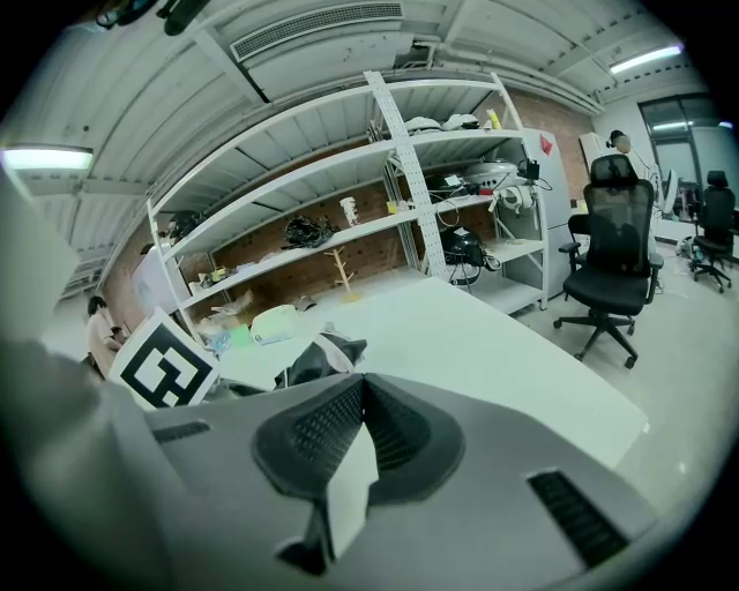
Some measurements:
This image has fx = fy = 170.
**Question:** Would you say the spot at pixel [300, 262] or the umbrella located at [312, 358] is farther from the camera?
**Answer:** The spot at pixel [300, 262].

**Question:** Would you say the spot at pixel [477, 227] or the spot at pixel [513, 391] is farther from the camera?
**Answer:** The spot at pixel [477, 227].

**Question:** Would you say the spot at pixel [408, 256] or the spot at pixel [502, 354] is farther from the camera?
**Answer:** The spot at pixel [408, 256].

